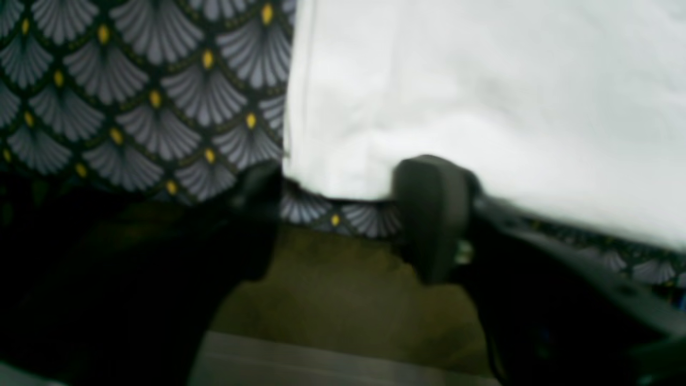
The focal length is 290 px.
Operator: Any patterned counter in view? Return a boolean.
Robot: True
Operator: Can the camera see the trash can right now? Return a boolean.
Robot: False
